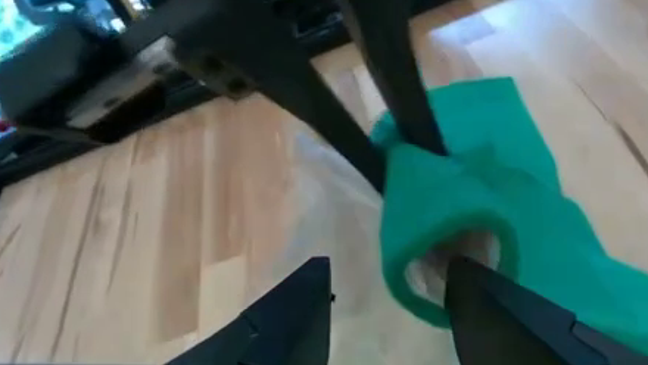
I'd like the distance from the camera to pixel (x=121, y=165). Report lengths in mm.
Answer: 517 mm
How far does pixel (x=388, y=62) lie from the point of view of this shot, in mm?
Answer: 148 mm
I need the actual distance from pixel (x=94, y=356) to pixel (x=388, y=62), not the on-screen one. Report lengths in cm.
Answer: 32.9 cm
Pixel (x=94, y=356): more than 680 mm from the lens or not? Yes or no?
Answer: No
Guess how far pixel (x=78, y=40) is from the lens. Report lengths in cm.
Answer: 14.2 cm
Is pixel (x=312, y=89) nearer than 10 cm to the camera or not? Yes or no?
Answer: No
